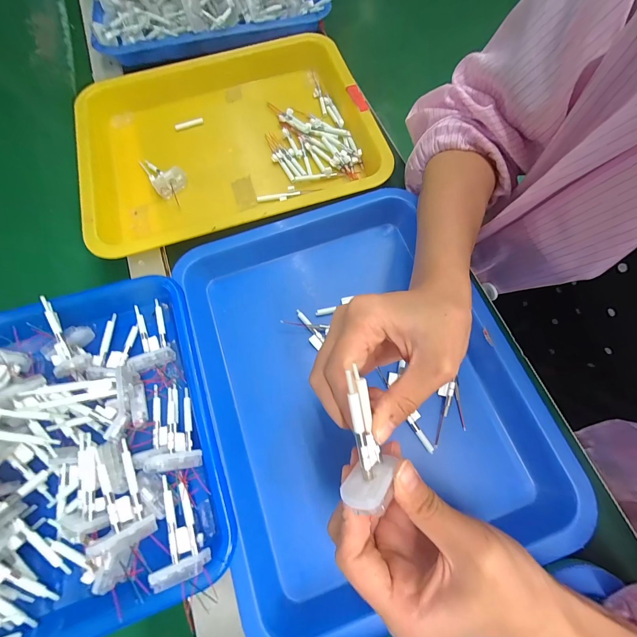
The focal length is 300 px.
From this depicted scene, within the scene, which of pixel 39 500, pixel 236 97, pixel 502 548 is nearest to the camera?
pixel 502 548

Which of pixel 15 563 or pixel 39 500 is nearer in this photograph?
pixel 15 563

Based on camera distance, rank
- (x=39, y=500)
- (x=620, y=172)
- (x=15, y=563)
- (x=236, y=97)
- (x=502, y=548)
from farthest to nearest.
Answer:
(x=236, y=97) > (x=39, y=500) > (x=15, y=563) > (x=620, y=172) > (x=502, y=548)

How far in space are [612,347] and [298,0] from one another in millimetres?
561

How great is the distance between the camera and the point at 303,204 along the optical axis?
0.310 metres

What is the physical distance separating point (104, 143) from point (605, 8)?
0.473 metres

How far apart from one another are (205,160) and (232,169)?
0.137ft

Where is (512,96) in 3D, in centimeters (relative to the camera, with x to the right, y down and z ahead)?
(14.0, -16.0, 21.7)

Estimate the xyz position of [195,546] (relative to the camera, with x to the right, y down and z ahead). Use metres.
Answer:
(-0.084, 0.156, 0.205)

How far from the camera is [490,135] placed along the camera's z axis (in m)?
0.248

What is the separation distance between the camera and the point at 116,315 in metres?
0.283

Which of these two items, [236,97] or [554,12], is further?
[236,97]

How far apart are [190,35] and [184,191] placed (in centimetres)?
23.5

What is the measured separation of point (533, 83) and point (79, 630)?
1.528 ft

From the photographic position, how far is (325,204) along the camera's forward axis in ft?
1.014

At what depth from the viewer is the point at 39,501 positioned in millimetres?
230

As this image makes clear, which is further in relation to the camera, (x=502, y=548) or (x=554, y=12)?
(x=554, y=12)

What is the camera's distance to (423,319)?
16.4 centimetres

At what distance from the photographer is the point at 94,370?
24.5 cm

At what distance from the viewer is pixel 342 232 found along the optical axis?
0.323 meters

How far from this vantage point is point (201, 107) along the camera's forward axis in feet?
1.307

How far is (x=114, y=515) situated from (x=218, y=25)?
0.551m

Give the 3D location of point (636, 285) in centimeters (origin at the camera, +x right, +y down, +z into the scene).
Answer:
(19.9, -2.1, 18.8)
